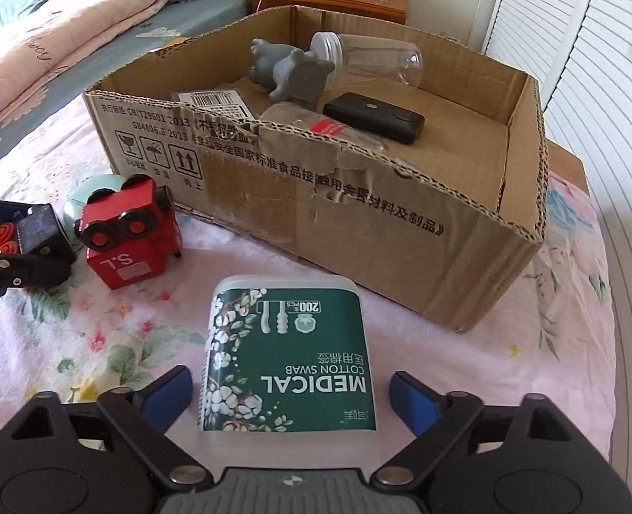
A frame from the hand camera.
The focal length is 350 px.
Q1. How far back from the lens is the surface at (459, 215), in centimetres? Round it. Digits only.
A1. 12

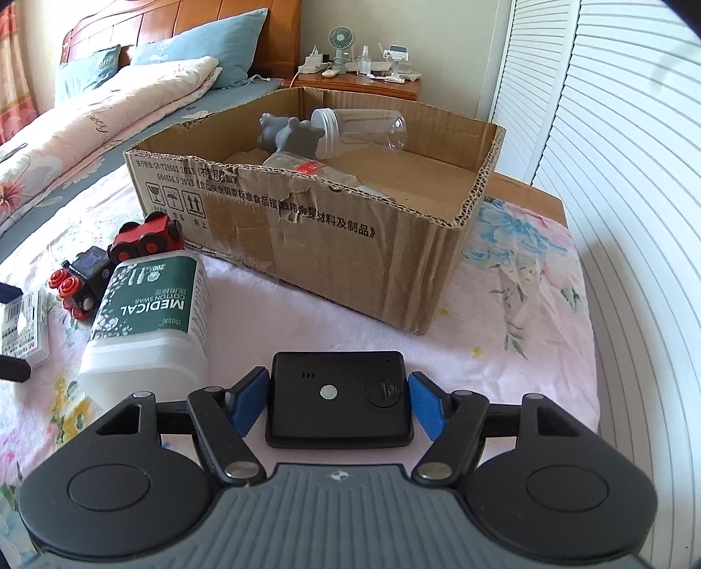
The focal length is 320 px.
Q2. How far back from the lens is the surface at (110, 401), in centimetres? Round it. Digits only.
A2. 12

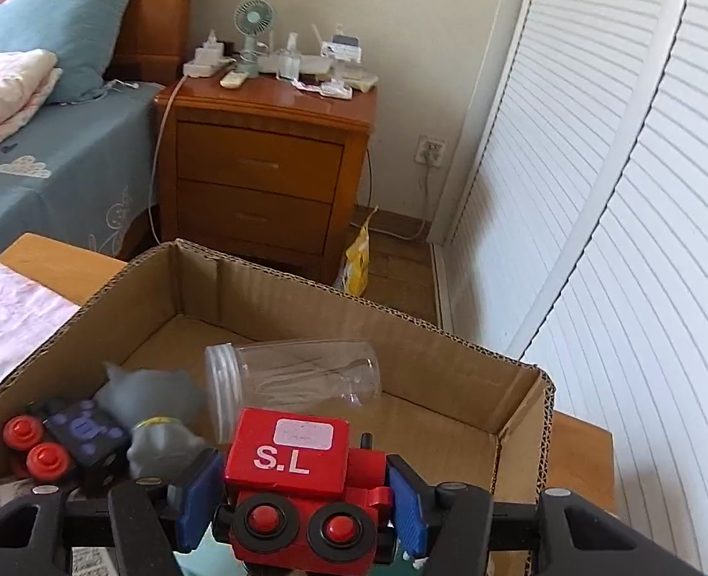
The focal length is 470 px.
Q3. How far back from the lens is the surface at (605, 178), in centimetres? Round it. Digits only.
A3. 56

